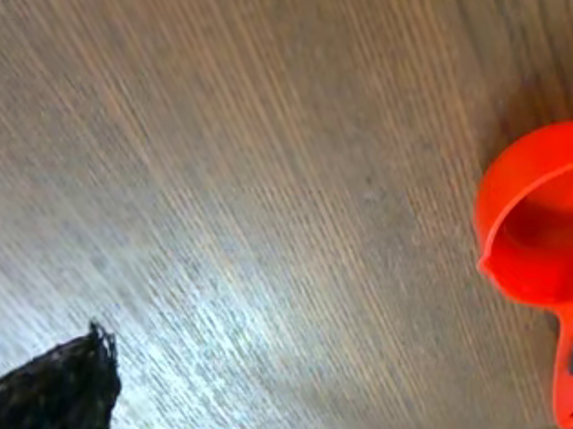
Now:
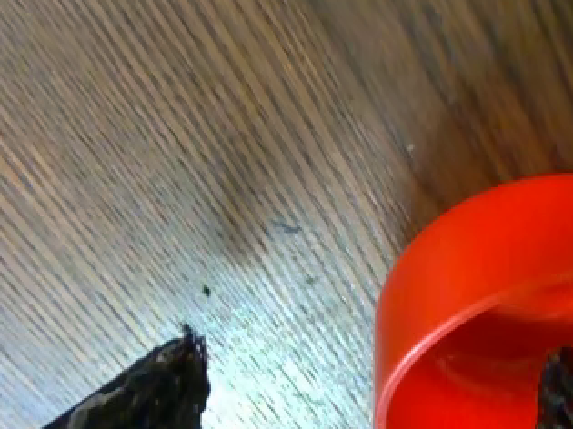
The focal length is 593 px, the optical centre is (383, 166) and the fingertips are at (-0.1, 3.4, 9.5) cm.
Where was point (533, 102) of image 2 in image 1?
[567, 82]
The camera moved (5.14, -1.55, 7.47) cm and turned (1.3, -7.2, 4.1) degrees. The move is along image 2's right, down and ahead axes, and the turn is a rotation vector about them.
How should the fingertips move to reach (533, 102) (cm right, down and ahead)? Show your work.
In image 1: (567, 82)
Lens distortion: small
Corrected for the turn = (567, 82) rotated by (-1.3, 7.2, -4.1) degrees = (645, 76)
Disparity in x = 645 - 533 = 112 px
Pixels from centre = 645 - 383 = 262 px
Depth = (focal length * move right - pixels from centre * move ahead) / disparity = (593 * 5.14 - 262 * 7.47) / 112 = (3048.02 - 1957.14) / 112 = 1090.88 / 112 = 9.7 cm
Right of the camera = (x - centre x) * depth / focal length = (533 - 383) * 9.7 / 593 = 2.5 cm
Down from the camera = (y - centre y) * depth / focal length = (102 - 166) * 9.7 / 593 = -1.0 cm
Offset = (right, down, depth) - fingertips = (2.5, -1.0, 9.7) - (-0.1, 3.4, 9.5) = (2.6, -4.4, 0.2) cm
Is that point where the fingertips would close? no
